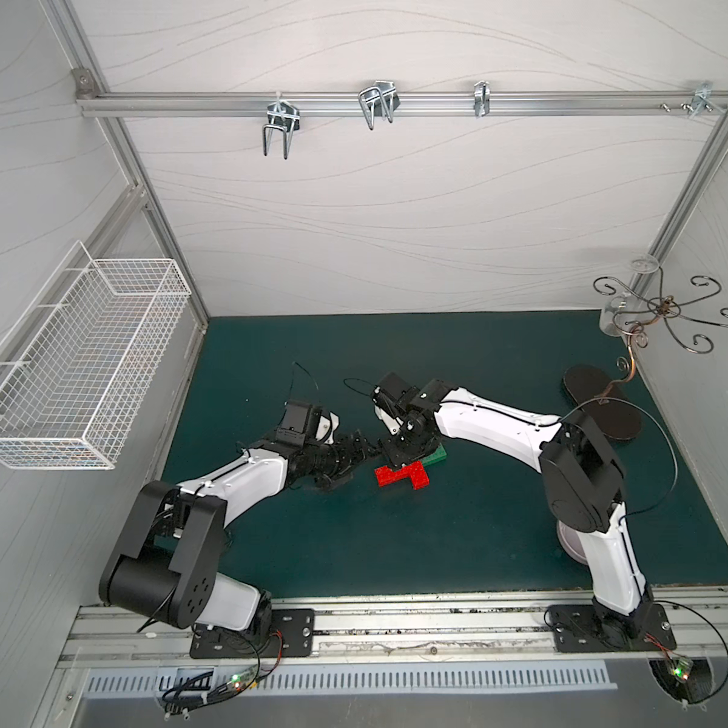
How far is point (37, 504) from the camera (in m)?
0.687
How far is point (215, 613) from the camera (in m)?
0.547
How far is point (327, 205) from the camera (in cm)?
100.3
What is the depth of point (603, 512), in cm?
54.0
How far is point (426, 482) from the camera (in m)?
0.903
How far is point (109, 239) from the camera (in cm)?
81.8
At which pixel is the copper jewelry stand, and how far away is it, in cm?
(609, 404), 104.0 cm
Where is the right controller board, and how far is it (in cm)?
(689, 679), 73.5 cm
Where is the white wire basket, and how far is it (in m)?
(70, 380), 0.703 m
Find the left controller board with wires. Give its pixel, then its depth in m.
(180, 697), 0.691 m
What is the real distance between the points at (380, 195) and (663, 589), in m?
0.956
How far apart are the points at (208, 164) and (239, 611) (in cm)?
83.9
